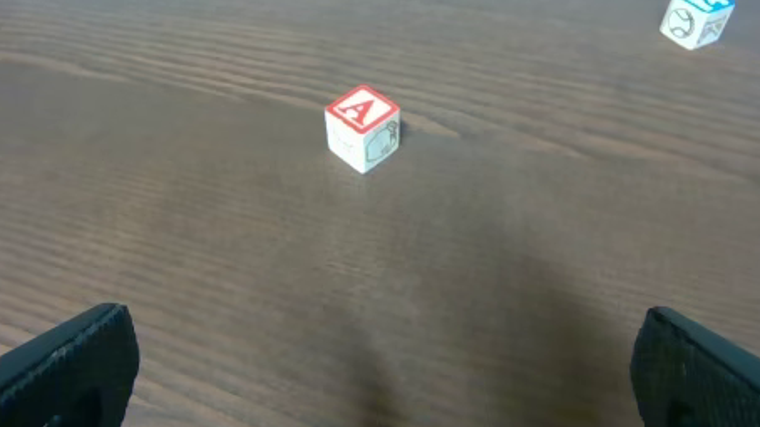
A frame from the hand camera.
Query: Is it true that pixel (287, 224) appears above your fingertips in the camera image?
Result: Yes.
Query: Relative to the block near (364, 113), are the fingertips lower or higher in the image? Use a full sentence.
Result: In the image, the fingertips appear lower than the block near (364, 113).
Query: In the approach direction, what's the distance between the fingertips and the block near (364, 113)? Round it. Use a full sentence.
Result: The gripper's remaining advance to be level with the block near (364, 113) is 8 in.
